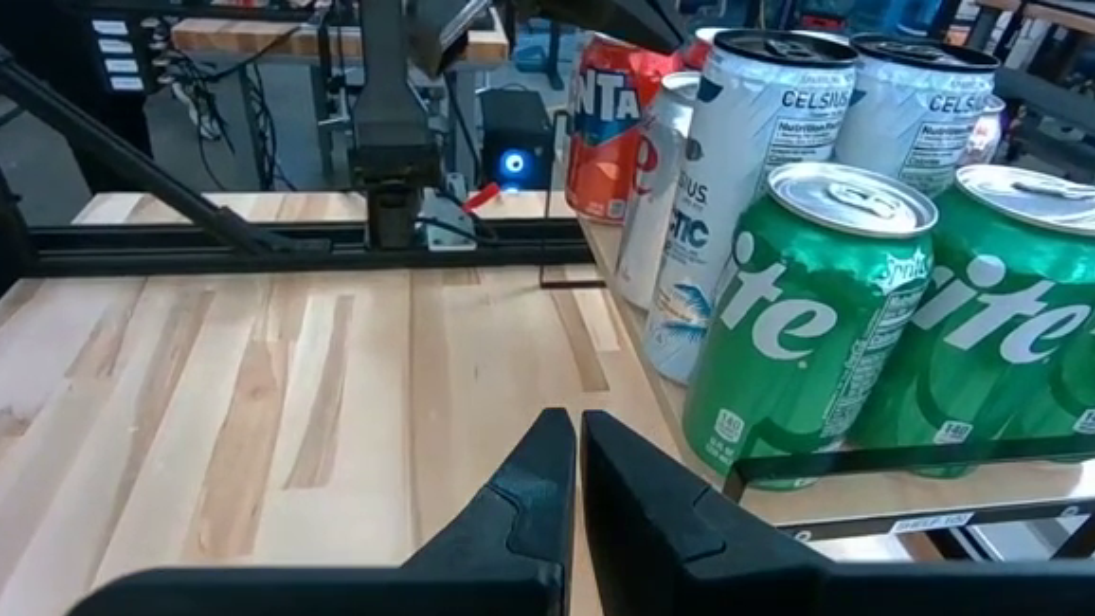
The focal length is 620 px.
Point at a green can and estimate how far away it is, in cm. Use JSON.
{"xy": [826, 273], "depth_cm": 19.1}
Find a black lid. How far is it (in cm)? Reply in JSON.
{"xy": [785, 48], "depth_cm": 22.9}
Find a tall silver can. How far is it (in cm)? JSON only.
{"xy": [667, 120], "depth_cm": 29.0}
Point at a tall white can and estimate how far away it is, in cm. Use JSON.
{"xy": [775, 84], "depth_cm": 21.7}
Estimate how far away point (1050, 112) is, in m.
2.847
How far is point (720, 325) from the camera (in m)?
0.230
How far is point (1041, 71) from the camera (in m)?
3.175
